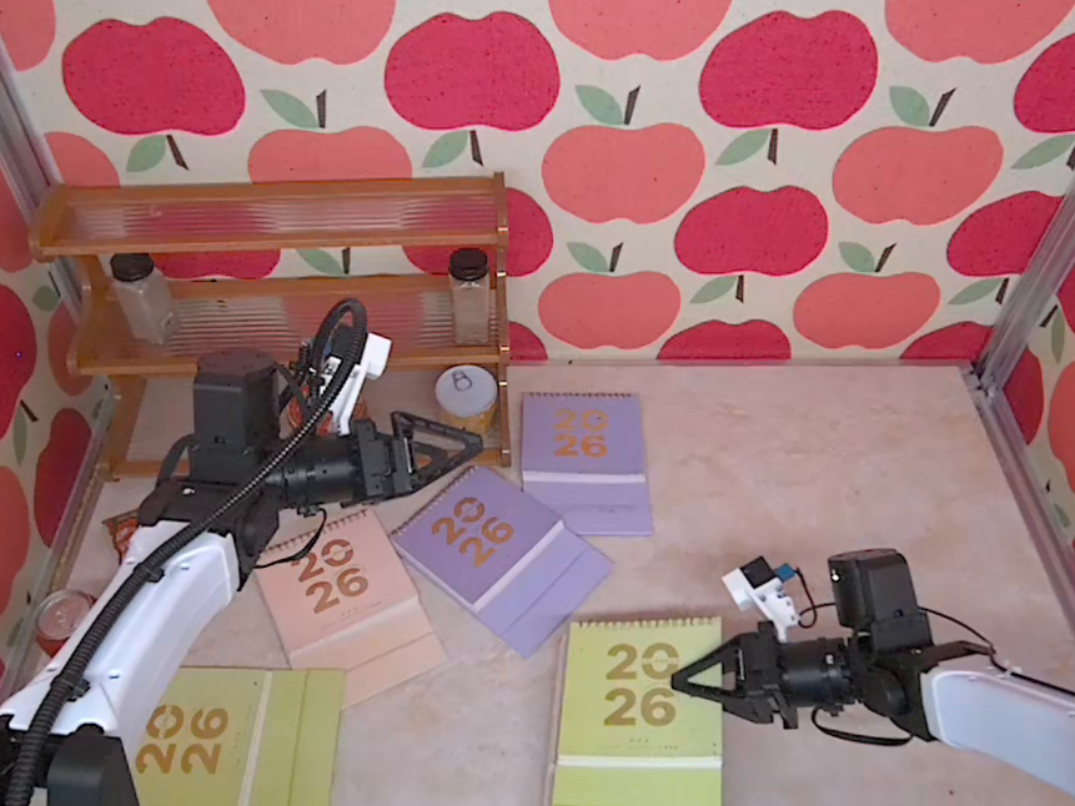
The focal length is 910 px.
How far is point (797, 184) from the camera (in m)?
1.08
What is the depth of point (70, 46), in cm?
93.2
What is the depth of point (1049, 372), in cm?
115.8
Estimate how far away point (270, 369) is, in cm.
67.0
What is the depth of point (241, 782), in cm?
86.7
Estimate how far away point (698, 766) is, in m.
0.79
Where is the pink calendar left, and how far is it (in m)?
(343, 600), 0.993 m
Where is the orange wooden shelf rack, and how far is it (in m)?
(413, 272), 1.159 m
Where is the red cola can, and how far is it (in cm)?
(59, 610), 86.8 cm
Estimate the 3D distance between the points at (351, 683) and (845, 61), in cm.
83.0
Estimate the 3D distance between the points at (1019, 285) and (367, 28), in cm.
85.9
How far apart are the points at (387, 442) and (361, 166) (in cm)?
47.4
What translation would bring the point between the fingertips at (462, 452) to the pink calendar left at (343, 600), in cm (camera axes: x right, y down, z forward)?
-13.9, 16.2, 21.2
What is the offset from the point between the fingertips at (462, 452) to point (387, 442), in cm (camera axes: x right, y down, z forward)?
-5.3, -0.8, -8.1
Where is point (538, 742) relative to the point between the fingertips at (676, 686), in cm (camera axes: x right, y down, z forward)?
-12.5, 7.1, 6.0
